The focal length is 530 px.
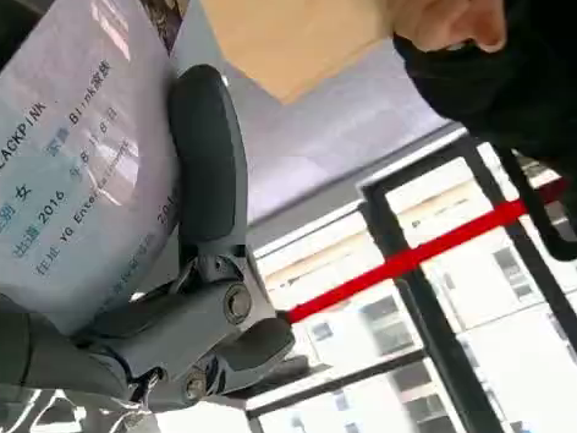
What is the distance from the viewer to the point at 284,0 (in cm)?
45.1

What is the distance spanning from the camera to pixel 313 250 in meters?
3.888

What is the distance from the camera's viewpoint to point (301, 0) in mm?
461

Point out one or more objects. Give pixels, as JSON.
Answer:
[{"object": "pale blue card", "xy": [44, 177]}]

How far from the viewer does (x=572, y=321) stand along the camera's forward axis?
3.164 meters

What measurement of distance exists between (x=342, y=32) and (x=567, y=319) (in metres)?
3.085

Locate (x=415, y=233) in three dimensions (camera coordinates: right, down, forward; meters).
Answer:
(0.806, 0.104, 3.662)

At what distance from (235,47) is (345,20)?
11.5 cm

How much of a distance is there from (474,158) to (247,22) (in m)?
3.270

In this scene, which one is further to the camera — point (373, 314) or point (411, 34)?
point (373, 314)

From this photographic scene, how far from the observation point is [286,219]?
365.7 cm

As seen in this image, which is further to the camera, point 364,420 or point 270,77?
point 364,420

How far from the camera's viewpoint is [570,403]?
3132mm

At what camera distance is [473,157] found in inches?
138.14

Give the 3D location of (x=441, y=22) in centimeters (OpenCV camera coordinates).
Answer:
(12.6, -16.3, 46.4)

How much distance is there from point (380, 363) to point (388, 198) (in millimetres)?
1085

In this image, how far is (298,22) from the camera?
19.32 inches
